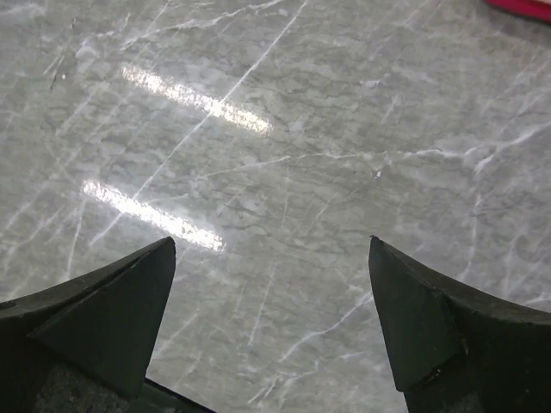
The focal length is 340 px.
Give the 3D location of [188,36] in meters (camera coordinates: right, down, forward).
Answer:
(-0.091, -0.163, 0.326)

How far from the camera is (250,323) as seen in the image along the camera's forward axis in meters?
0.331

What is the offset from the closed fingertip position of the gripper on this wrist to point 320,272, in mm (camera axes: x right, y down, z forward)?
(42, 45, 171)

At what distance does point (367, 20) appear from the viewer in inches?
12.01

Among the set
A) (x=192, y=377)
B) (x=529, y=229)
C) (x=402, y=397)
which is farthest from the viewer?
(x=192, y=377)

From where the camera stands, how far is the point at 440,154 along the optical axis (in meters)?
0.303

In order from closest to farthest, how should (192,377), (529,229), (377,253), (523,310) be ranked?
(523,310) < (377,253) < (529,229) < (192,377)

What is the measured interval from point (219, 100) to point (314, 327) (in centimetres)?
23.7

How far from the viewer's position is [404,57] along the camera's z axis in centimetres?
30.3

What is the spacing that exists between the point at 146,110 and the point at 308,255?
0.699 ft

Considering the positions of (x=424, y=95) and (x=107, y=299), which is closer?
(x=107, y=299)

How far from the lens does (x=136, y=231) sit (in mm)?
341

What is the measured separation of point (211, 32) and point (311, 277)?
0.253m

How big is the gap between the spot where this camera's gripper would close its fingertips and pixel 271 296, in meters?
0.192

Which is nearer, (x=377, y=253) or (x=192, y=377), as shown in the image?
(x=377, y=253)

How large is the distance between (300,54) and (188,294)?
0.256 m

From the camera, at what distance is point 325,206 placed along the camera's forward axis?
1.041ft

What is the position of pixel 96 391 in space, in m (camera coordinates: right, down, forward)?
(-0.049, 0.049, 0.089)

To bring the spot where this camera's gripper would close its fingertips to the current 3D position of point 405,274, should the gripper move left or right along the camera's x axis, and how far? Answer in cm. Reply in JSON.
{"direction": "right", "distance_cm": 4.3}

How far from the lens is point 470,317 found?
69mm

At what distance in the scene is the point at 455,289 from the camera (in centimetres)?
9.0

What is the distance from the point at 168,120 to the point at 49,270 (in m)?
0.205

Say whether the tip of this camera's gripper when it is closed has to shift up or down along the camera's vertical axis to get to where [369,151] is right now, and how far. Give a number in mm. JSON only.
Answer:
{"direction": "up", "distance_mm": 68}

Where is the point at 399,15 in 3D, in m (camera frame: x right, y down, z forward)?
(0.105, -0.171, 0.302)

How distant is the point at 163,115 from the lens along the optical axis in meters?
0.332

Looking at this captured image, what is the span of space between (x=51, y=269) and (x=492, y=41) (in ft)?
1.582

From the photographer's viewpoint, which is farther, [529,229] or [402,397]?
[529,229]
